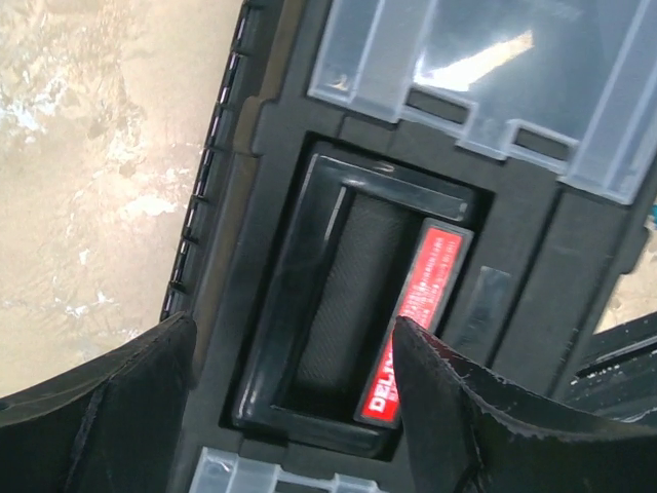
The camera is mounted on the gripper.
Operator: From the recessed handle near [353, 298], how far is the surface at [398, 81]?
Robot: 0.085 metres
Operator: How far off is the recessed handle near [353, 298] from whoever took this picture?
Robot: 0.181 metres
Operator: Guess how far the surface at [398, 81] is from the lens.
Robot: 0.163 metres
